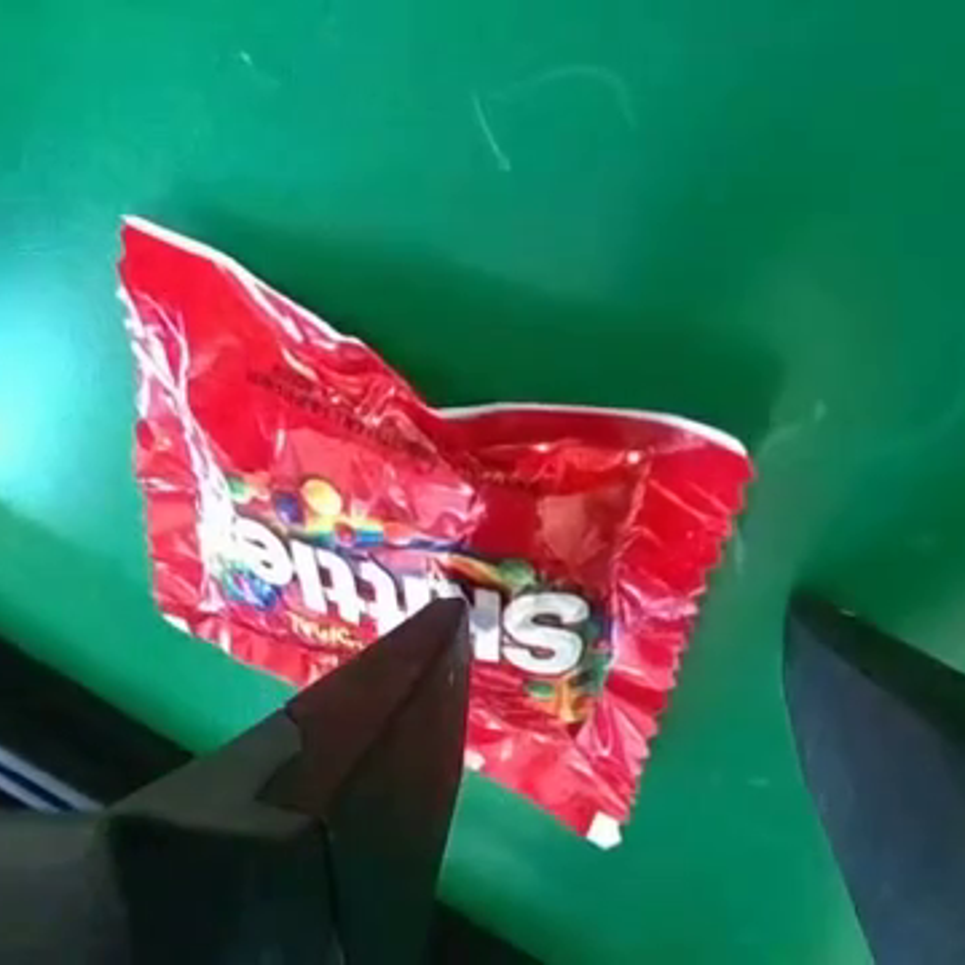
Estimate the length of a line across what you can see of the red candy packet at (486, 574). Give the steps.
True size ~ 7.7 cm
Endpoints: (139, 448), (685, 647)
Size in the image = sqrt((685 - 139)**2 + (647 - 448)**2) = 581 px
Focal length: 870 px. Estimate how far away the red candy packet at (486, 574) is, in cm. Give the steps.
Distance = focal length * true size / size in the image = 870 * 7.7 / 581 = 11.5 cm
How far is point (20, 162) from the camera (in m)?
0.105
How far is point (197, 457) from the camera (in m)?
0.113
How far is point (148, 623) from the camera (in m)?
0.153
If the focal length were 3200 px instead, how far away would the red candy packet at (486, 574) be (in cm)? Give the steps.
Distance = focal length * true size / size in the image = 3200 * 7.7 / 581 = 42.4 cm
